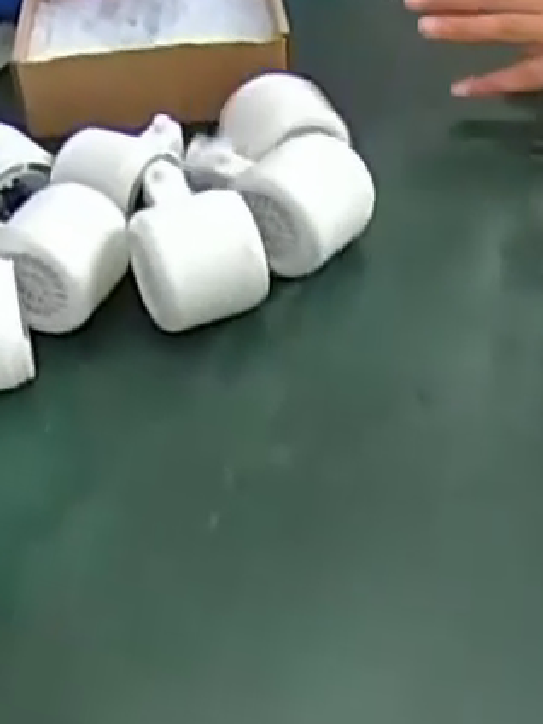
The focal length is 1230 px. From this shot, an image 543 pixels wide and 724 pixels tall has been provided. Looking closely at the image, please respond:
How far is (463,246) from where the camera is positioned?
0.626 meters

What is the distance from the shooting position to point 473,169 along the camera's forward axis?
69.7 centimetres

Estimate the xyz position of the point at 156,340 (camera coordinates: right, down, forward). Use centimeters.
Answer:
(-5.3, -1.0, 57.0)

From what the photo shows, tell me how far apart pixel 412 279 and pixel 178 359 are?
0.406 ft

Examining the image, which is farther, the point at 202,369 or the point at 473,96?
the point at 473,96

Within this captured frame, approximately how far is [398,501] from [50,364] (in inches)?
6.92

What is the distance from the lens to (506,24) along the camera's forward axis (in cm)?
69.0

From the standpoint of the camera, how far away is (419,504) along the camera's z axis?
49.7cm

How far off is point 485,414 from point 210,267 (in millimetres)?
134

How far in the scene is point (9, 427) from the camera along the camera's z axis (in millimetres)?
536

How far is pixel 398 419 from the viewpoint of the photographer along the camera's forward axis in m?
0.523

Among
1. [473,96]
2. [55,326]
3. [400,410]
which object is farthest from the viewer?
[473,96]

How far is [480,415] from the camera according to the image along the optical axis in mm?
523

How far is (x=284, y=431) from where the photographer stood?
51.7cm

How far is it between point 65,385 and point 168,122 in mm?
175

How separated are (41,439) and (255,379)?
95mm

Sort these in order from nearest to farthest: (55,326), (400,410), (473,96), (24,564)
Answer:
1. (24,564)
2. (400,410)
3. (55,326)
4. (473,96)

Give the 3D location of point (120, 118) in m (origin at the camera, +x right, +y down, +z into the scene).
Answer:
(-0.093, -0.150, 0.748)

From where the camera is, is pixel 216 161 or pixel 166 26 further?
pixel 166 26

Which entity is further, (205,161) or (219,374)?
(205,161)

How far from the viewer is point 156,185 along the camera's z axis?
1.922ft

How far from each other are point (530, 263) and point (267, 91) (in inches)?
6.46

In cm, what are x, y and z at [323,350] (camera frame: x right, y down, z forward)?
(2.3, -0.5, 55.7)
